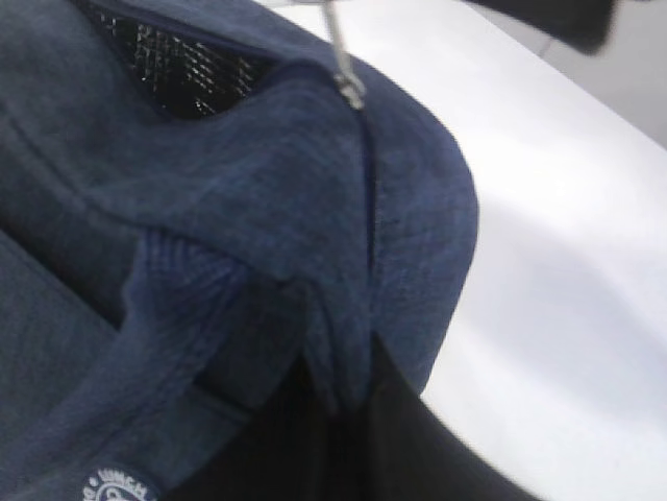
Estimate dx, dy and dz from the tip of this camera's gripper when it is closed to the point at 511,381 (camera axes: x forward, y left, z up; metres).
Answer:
(0.192, -0.105, -0.054)

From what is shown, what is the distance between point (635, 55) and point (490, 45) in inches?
6.41

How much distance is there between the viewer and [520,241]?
0.403m

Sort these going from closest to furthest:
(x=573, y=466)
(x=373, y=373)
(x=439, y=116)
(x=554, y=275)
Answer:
1. (x=373, y=373)
2. (x=573, y=466)
3. (x=554, y=275)
4. (x=439, y=116)

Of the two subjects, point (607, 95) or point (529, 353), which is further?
point (607, 95)

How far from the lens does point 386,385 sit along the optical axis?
0.091m

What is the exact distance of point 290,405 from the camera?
0.085 m

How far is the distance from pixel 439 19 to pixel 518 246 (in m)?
0.396

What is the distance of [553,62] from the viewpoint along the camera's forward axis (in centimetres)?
66.2

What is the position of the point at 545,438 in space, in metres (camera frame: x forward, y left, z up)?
(0.292, -0.120, -0.116)

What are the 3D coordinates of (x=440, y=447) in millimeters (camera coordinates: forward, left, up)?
(73, -15, -30)

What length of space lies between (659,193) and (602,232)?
0.393ft

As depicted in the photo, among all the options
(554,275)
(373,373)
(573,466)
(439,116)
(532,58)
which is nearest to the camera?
(373,373)

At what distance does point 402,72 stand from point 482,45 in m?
0.167

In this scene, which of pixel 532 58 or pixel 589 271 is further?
pixel 532 58

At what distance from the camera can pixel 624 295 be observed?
0.391 meters

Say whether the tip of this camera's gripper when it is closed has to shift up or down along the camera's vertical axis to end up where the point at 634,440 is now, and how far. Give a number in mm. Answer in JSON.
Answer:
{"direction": "down", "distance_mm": 88}

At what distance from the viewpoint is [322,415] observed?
0.272 ft

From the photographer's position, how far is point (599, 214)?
0.458 meters

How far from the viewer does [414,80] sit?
538mm

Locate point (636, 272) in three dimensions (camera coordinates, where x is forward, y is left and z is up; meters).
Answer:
(0.415, -0.243, -0.031)

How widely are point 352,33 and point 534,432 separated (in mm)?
446

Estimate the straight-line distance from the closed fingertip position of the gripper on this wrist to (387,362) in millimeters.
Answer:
24

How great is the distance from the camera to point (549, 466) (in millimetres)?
282

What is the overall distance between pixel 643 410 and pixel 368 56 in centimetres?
40.5

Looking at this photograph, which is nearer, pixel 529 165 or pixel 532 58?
pixel 529 165

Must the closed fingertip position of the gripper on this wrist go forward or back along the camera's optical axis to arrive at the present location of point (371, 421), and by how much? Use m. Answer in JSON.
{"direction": "back", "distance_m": 0.039}
